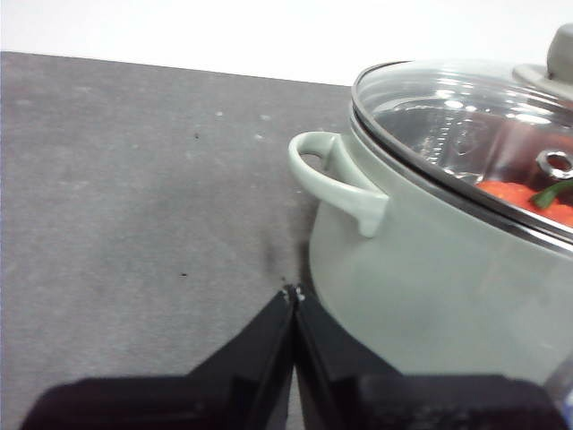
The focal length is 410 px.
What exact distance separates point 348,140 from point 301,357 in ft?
0.49

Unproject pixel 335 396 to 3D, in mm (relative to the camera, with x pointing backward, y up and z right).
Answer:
(-68, -30, 7)

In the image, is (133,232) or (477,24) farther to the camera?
(477,24)

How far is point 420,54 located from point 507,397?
819 millimetres

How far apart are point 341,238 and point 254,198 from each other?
0.615ft

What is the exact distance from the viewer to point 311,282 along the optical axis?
1.029 ft

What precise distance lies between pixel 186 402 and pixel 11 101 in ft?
1.90

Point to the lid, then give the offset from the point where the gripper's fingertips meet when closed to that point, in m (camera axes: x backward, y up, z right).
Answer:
(457, 116), offset (-0.192, 0.105, 0.131)

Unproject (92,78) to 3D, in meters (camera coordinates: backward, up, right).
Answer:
(-0.602, 0.202, -0.295)

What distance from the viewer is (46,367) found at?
226 mm

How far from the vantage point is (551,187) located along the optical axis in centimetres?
27.8

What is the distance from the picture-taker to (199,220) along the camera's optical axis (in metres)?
0.36

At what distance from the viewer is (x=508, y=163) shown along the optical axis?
33.2 cm

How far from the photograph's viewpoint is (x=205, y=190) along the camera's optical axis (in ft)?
1.31

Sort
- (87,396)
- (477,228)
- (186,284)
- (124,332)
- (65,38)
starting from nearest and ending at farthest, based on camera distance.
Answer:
1. (87,396)
2. (477,228)
3. (124,332)
4. (186,284)
5. (65,38)

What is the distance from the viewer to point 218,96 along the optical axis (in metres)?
0.62

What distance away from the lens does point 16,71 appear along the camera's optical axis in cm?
58.5

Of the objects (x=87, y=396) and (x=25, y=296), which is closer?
(x=87, y=396)

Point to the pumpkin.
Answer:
[528, 199]
